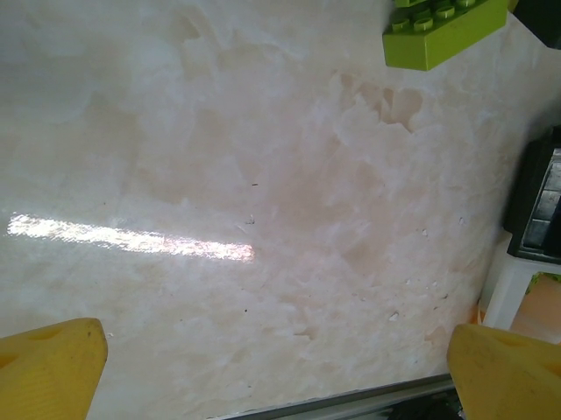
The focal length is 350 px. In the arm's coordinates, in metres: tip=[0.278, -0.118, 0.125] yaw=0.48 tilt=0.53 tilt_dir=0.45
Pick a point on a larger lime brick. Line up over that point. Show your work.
Larger lime brick: at (443, 31)
Spot straight below the gripper: (169, 193)
Error right in the image ≈ 0.146 m
Error up in the image ≈ 0.077 m
Image right, in the arm's axes = (cos(yaw), sin(yaw)) = (cos(0.48), sin(0.48)) = (0.887, 0.462)
Image up, in the arm's axes = (-sin(yaw), cos(yaw)) = (-0.462, 0.887)
Move = error right · image right + error up · image up = 0.146 · (0.887, 0.462) + 0.077 · (-0.462, 0.887) = (0.094, 0.136) m
Target = tip + move = (0.278, -0.118) + (0.094, 0.136) = (0.372, 0.018) m
Length of the move = √(0.094² + 0.136²) = 0.165 m
Lined up already (within 0.02 m)? 0.165 ≥ 0.02, so no
